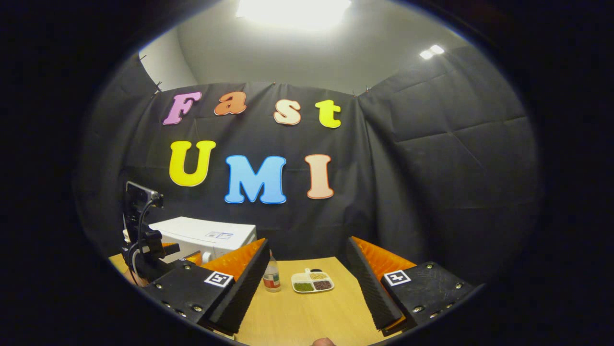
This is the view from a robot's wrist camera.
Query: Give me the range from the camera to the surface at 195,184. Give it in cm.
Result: 72.2 centimetres
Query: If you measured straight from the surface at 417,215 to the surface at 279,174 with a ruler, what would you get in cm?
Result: 76.2 centimetres
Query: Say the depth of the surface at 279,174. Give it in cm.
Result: 84.5 centimetres
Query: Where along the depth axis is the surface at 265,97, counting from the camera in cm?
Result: 91.4 centimetres
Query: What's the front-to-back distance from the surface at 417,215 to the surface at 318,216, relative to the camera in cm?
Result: 27.7 centimetres
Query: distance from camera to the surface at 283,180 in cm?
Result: 84.4 centimetres
